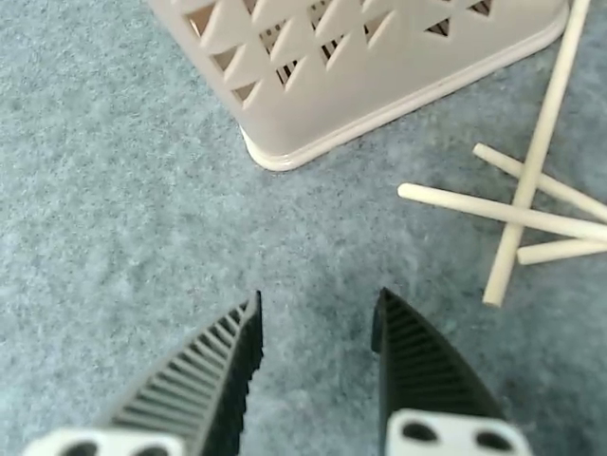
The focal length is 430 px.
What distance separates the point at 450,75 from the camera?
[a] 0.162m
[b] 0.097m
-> [a] 0.162m
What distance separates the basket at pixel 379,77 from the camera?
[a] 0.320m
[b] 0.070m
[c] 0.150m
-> [c] 0.150m
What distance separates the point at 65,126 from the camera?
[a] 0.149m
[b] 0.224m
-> [b] 0.224m
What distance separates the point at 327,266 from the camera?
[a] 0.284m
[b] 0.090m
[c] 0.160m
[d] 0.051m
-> [c] 0.160m
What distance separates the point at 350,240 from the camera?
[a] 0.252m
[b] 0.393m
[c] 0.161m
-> [c] 0.161m
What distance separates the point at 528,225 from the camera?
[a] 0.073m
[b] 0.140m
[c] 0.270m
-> [b] 0.140m
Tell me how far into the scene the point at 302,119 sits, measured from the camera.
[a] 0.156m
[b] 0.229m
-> [a] 0.156m
